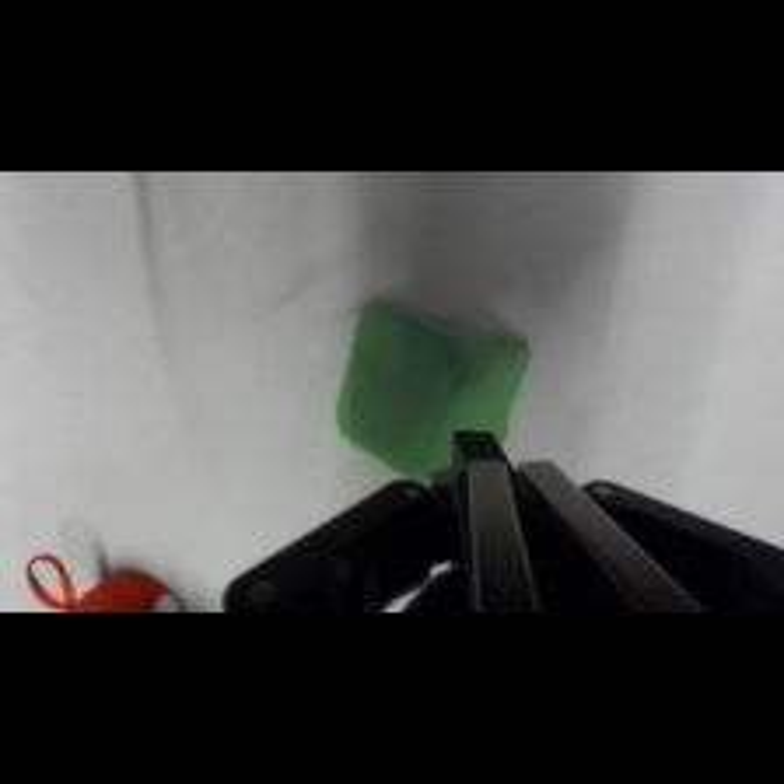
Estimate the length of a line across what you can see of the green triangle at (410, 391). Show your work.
Actual size ≈ 9.4 cm
Edges: (344, 375), (510, 417)
Size in pixels = √((510 - 344)² + (417 - 375)²) = 171 px
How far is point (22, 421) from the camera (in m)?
0.246
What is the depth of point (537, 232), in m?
0.226
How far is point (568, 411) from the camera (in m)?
0.253
